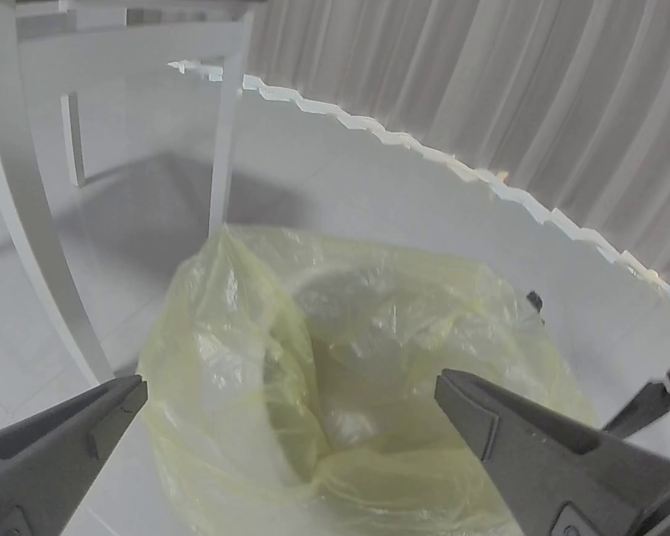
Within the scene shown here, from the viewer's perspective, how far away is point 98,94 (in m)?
0.925

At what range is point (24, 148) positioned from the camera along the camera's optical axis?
12.1 cm

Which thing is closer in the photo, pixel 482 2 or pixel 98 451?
pixel 98 451

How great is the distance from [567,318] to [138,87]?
5.761 ft

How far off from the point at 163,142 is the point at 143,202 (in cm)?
31.5

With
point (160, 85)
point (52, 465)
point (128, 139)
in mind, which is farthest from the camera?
point (160, 85)

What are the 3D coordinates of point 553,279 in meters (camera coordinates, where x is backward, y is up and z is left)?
(-0.891, -0.049, -0.666)

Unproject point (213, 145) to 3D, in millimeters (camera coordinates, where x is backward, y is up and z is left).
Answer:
(-854, 364, 358)

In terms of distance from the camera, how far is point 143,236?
1.723 ft

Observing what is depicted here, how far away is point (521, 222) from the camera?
1121 mm

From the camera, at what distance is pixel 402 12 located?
106.0cm

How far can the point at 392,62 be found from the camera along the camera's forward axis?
118.7cm

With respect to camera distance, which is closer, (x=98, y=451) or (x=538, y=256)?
(x=98, y=451)

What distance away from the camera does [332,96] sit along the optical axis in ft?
4.479

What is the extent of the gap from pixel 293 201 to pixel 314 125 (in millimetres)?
622

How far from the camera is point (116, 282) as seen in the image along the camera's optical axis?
0.441m

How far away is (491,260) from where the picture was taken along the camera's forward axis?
2.783 feet

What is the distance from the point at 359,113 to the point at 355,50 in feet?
0.942

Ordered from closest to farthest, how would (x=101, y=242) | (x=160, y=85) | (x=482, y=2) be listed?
(x=101, y=242) < (x=482, y=2) < (x=160, y=85)

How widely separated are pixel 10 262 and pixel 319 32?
1.414 m

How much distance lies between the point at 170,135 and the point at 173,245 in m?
0.509

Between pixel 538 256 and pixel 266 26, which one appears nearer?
pixel 538 256

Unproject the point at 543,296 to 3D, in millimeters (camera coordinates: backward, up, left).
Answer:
(-807, -89, -569)
